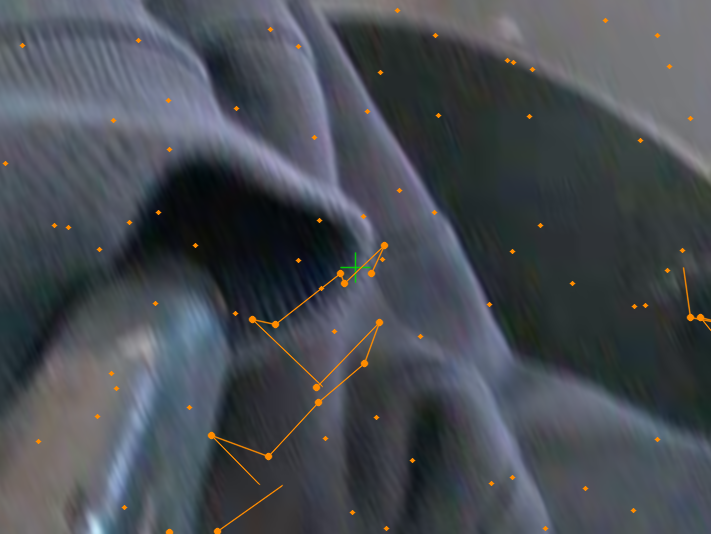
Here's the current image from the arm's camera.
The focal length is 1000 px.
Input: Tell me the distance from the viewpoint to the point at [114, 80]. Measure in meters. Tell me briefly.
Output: About 0.103 meters from the camera.
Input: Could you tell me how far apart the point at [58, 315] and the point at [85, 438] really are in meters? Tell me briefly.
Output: roughly 0.025 meters
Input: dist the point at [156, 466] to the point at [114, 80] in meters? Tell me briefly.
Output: Straight line: 0.048 meters.
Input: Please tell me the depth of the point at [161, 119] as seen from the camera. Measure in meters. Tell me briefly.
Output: The point at [161, 119] sits about 0.095 meters away.
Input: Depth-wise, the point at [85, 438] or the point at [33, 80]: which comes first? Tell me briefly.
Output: Pretty sure it's the point at [85, 438].
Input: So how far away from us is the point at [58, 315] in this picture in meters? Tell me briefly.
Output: Maybe 0.088 meters.
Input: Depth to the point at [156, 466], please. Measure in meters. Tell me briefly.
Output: Maybe 0.070 meters.
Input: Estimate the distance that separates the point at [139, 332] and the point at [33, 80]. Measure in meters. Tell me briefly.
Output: About 0.038 meters, straight-line.
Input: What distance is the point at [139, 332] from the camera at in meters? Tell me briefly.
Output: About 0.076 meters from the camera.
